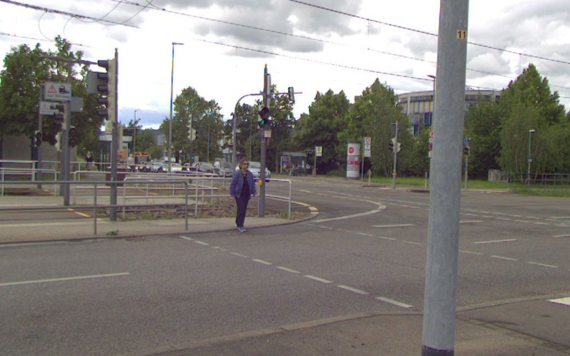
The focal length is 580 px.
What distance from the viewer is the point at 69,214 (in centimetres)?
1377

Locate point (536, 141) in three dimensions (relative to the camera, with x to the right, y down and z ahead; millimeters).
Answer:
(22898, -3207, 54833)

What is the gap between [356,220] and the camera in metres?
15.1

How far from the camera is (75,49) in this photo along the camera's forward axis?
1231 inches

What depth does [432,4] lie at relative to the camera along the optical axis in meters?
3.57

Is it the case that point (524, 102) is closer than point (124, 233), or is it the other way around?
point (124, 233)

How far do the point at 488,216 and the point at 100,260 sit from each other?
42.4 feet

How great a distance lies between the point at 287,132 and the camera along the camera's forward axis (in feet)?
254

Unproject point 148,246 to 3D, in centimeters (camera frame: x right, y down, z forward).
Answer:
(-224, 107, 941)

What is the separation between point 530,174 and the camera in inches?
2324

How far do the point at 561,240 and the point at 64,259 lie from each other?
9582 mm

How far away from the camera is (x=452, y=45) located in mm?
3537

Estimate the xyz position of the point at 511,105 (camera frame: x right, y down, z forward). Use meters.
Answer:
(21.14, -6.60, 55.85)

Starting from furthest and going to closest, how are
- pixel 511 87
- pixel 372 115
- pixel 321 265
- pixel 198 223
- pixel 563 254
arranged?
pixel 511 87, pixel 372 115, pixel 198 223, pixel 563 254, pixel 321 265

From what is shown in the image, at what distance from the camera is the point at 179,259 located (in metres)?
8.30

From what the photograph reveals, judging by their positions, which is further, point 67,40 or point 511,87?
point 511,87

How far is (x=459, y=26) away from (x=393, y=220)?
39.5 ft

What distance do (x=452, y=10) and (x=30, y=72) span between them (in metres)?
28.8

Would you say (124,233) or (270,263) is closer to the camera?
(270,263)

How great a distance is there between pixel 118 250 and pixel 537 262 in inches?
255

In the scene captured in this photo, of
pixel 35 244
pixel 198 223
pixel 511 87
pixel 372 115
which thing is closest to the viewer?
pixel 35 244

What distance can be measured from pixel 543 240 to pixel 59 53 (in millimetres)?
27106

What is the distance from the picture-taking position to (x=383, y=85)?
61.5 meters
